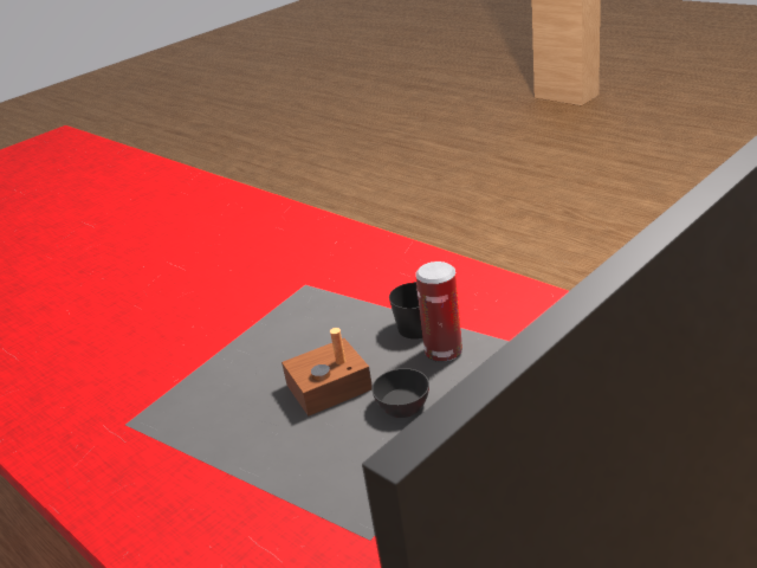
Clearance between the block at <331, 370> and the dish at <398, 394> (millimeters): 18 mm
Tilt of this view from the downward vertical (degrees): 59 degrees
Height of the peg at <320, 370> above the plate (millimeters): 8 mm
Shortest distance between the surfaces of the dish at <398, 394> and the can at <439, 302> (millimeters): 57 mm
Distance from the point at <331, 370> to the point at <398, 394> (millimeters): 92 mm
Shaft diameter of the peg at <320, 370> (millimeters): 25 mm
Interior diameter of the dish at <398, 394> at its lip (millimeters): 71 mm
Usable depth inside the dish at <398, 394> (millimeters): 26 mm
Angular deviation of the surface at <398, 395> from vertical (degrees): 89 degrees
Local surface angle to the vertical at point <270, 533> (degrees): 90 degrees
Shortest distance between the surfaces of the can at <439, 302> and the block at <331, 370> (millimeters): 92 mm
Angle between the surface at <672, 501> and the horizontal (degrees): 90 degrees
